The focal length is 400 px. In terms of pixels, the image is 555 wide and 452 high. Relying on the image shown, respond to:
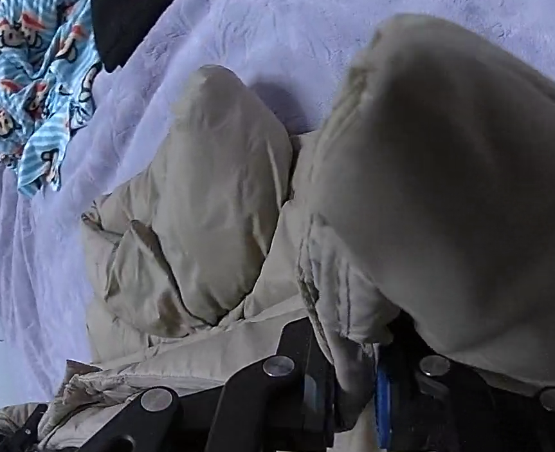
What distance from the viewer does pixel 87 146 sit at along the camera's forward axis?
0.44 meters

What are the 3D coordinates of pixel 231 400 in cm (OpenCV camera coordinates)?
(-1.0, 3.5, 7.4)

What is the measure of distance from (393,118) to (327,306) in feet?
0.14

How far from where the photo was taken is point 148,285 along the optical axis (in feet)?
0.86

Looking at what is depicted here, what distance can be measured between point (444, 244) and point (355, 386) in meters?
0.04

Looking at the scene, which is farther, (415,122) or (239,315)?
(239,315)

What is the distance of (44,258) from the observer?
23.24 inches

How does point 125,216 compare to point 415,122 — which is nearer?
point 415,122

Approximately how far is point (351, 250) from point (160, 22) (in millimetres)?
357

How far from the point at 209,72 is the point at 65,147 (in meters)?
0.42

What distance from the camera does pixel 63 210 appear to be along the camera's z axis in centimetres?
48.2

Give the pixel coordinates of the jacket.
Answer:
(523, 214)

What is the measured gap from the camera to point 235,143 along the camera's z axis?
188 mm

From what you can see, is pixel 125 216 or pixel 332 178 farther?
pixel 125 216

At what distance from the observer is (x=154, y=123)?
0.35 metres

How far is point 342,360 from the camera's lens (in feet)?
0.28

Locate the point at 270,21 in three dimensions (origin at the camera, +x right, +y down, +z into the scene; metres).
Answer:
(-0.009, -0.140, 0.250)

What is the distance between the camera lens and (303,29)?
230mm
